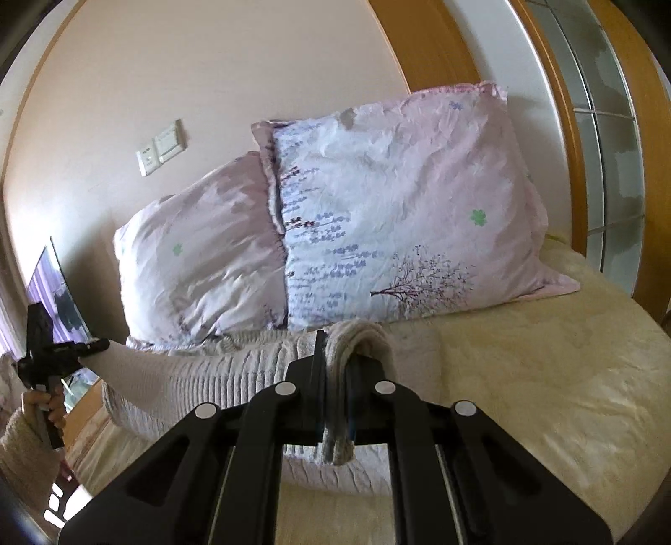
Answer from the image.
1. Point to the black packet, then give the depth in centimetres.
Not in the image
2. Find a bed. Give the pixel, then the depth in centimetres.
[545, 377], 19.1cm
